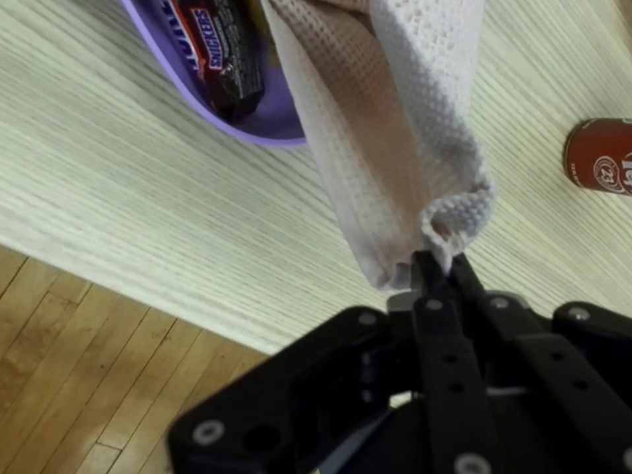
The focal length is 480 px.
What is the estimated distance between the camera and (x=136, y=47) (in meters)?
0.249

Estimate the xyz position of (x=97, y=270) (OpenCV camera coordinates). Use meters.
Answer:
(-0.116, 0.018, 0.267)

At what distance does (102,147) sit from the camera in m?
0.254

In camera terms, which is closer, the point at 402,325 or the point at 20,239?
the point at 402,325

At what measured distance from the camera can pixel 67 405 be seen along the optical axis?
1018 millimetres

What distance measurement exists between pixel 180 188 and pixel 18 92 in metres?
0.085

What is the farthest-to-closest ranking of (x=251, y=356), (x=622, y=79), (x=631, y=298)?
(x=251, y=356) → (x=631, y=298) → (x=622, y=79)

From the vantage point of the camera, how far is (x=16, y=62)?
234 mm

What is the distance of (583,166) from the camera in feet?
1.163

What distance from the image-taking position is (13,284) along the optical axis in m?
0.931

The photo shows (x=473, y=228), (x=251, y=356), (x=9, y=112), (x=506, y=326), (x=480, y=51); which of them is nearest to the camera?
(x=506, y=326)

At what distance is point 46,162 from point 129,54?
6.8cm

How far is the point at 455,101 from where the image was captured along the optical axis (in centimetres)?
15.1

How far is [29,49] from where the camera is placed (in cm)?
23.5

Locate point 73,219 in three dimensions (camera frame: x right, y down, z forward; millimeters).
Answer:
(-124, -9, 258)

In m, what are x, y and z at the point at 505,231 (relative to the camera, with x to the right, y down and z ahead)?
(0.148, -0.004, 0.365)

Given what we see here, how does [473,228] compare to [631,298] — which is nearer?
[473,228]

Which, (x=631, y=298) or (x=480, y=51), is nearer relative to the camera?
(x=480, y=51)

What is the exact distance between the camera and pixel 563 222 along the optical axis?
385mm

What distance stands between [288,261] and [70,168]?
129 millimetres

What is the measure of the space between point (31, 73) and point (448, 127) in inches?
7.88

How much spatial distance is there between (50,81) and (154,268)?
10.6 centimetres

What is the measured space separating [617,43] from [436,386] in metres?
0.395
